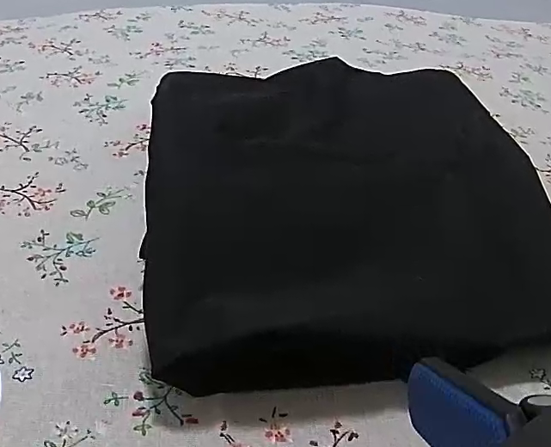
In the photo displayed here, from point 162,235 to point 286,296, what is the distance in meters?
0.08

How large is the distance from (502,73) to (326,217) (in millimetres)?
321

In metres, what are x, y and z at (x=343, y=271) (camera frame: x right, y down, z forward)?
(0.033, 0.023, 0.309)

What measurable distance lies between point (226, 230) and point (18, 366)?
0.414 feet

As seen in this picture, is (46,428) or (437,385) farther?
(46,428)

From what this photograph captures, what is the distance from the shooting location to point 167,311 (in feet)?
0.93

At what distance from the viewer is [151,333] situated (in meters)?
0.27

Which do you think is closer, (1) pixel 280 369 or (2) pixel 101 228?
(1) pixel 280 369

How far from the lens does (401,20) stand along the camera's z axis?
2.293ft

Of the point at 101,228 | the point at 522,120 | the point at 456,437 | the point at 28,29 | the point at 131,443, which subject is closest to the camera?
the point at 456,437

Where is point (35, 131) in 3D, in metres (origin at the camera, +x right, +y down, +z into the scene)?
(-0.175, -0.068, 0.447)

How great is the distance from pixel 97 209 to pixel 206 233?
0.08 m

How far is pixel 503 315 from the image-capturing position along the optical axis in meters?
0.28

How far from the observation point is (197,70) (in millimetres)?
526

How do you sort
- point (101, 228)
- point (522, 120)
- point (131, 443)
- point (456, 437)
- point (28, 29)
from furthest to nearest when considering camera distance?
point (28, 29) → point (522, 120) → point (101, 228) → point (131, 443) → point (456, 437)

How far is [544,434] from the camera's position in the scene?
0.276 feet

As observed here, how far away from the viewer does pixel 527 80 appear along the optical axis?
558mm

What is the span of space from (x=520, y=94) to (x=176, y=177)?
0.32 meters

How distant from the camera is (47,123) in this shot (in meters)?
0.45

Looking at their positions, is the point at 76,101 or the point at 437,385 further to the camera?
the point at 76,101

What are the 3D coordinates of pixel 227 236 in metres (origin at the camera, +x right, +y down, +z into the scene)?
(-0.025, 0.007, 0.329)

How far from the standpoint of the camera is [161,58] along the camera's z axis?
562mm

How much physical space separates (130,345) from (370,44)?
17.06 inches
